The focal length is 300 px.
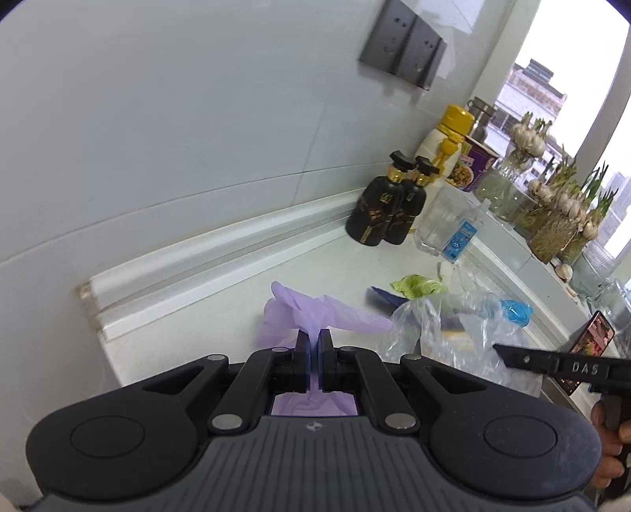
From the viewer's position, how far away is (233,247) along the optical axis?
11.89 inches

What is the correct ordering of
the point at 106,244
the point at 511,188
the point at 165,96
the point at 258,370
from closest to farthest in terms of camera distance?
1. the point at 258,370
2. the point at 165,96
3. the point at 106,244
4. the point at 511,188

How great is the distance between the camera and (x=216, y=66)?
0.16m

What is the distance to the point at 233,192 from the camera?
10.45 inches

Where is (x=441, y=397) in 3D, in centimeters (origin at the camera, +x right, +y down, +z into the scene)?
(3.3, 3.5, 6.3)

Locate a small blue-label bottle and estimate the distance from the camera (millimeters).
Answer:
(461,236), 480 millimeters

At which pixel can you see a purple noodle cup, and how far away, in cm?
(473, 166), 46.3 cm

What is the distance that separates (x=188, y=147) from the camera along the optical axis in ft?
0.63

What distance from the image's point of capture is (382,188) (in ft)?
1.30

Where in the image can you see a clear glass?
(441,216)

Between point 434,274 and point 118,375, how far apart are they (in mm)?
479

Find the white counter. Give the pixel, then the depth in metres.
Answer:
(220,314), 0.283 metres

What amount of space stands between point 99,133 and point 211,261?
183 mm

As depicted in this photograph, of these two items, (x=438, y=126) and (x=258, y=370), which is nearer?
(x=258, y=370)

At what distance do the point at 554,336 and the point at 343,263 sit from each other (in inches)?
18.29

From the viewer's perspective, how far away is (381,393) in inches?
2.64

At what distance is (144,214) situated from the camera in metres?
0.20

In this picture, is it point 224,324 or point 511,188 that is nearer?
point 224,324

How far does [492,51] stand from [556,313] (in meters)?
0.58

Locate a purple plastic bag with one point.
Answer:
(312, 311)

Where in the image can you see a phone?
[592, 339]

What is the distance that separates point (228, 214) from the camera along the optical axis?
28.1 cm

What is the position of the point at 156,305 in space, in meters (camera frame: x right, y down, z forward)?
(-0.158, 0.042, 0.251)
